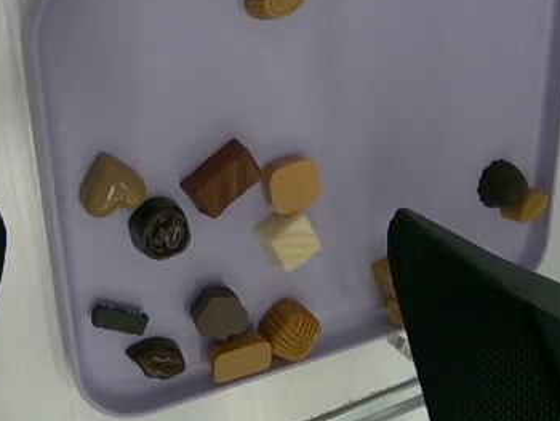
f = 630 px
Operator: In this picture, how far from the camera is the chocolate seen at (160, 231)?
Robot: approximately 285 millimeters
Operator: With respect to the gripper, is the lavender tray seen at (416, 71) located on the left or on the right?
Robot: right
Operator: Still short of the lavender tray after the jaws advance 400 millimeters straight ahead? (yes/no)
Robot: no
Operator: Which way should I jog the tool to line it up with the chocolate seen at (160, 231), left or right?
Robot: left
